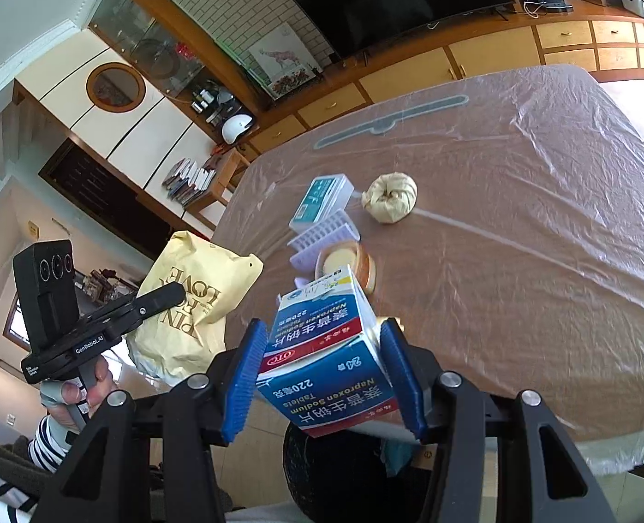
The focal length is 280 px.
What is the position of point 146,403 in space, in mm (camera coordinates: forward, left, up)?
(67, 54, -44)

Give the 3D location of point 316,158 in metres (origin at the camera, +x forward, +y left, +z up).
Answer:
(0.453, 0.009, 0.171)

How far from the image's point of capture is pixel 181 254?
0.22 m

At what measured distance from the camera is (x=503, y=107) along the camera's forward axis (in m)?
0.27

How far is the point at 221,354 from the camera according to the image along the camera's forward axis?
0.305 ft

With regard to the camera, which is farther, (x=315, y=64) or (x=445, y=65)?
(x=315, y=64)

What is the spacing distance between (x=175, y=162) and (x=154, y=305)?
87.46 inches

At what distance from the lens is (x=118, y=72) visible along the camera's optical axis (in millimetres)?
1565

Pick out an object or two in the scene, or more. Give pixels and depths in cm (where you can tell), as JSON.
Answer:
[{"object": "dark round bin", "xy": [343, 478]}, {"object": "white ribbed plastic tray", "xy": [319, 234], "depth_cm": 29.9}, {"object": "long grey strip", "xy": [391, 121], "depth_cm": 38.7}, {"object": "plastic-covered table", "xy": [545, 234], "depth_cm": 18.1}]

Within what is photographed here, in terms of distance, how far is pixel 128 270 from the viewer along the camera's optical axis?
121.59 inches

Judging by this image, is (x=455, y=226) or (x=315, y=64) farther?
(x=315, y=64)

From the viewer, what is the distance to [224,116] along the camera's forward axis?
2115 millimetres

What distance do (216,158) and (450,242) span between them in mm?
2206

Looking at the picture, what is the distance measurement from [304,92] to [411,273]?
6.310 feet

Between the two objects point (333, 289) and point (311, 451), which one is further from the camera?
point (311, 451)

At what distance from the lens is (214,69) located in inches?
67.02

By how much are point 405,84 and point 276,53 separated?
107.5 centimetres

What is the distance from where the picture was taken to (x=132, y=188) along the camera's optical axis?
169.6 cm
